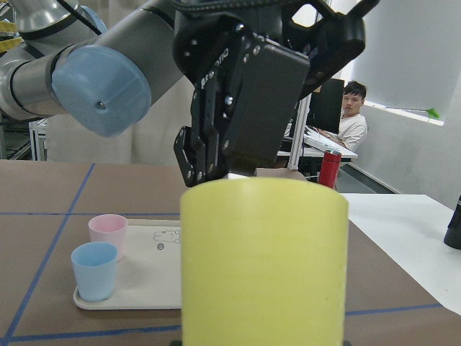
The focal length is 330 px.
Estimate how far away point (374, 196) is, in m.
1.513
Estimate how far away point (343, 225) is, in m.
0.145
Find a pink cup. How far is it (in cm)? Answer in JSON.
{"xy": [108, 227], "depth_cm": 73.1}
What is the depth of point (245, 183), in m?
0.133
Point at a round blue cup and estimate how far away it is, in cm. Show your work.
Position in the image: (94, 259)
Endpoints: (94, 241), (94, 300)
Apparent span = 300 - 241 = 59 px
Physical span ≈ 10.4 cm
Depth = focal length · physical span / apparent span = 330 · 10.4 / 59 = 58.2 cm
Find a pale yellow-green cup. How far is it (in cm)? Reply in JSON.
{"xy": [264, 239], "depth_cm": 12.8}
